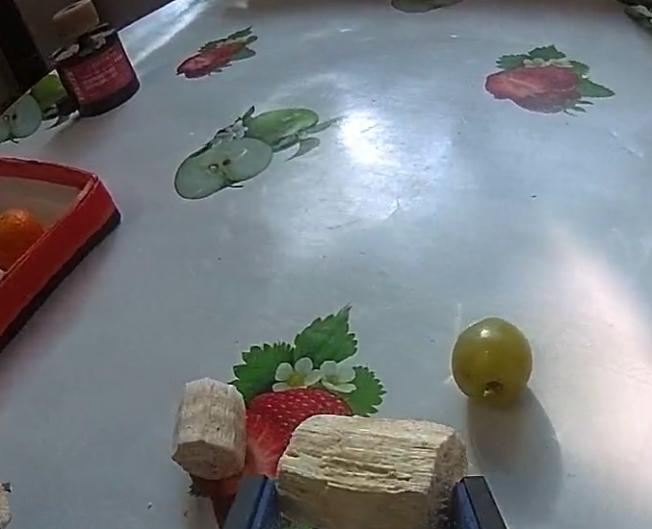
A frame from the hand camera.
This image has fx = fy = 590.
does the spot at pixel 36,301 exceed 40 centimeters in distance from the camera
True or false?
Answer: False.
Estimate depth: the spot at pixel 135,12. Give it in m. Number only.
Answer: 1.932
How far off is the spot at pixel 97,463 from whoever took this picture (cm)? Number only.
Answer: 20.3
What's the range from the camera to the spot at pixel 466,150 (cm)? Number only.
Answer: 28.7
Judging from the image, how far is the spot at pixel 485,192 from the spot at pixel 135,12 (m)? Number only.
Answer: 2.040
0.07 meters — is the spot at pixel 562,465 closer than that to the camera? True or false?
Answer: False.
